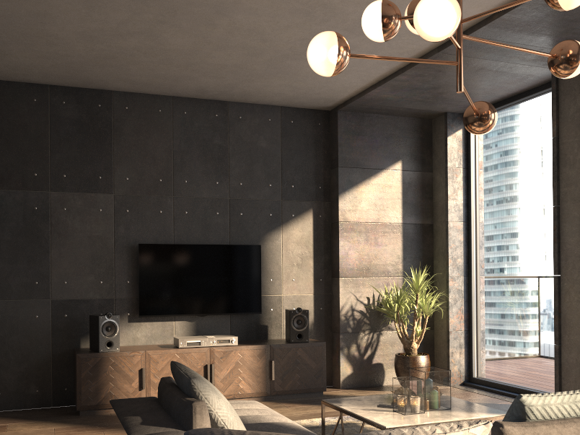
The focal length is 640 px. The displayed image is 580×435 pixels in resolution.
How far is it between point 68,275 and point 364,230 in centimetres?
312

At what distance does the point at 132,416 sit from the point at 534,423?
1704mm

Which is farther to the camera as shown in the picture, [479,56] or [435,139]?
[435,139]

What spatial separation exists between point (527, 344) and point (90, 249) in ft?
14.3

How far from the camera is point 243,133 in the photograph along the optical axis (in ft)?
22.3

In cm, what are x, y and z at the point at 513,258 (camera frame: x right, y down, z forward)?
(226, 42, 645)

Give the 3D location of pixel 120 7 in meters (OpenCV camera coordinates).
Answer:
(-1.15, -1.42, 4.48)

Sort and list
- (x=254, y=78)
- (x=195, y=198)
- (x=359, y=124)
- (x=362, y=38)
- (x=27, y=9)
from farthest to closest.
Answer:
(x=359, y=124)
(x=195, y=198)
(x=254, y=78)
(x=362, y=38)
(x=27, y=9)

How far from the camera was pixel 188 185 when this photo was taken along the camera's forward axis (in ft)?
21.5

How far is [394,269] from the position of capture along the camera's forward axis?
7.10 metres

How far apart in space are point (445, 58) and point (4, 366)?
475 centimetres

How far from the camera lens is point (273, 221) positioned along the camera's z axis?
6842 millimetres

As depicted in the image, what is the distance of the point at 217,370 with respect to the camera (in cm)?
594

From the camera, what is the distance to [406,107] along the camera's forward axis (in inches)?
272

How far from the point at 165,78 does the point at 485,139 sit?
341 centimetres

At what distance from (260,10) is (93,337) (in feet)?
10.5

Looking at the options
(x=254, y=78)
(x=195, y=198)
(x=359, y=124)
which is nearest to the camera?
(x=254, y=78)

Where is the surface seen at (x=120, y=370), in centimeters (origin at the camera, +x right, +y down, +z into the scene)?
(-153, 137, 562)

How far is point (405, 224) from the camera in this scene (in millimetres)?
7207

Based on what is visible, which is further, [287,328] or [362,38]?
[287,328]

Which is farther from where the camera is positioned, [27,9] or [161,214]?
[161,214]

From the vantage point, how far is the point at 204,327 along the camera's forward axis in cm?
646

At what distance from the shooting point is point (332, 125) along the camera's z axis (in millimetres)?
7126
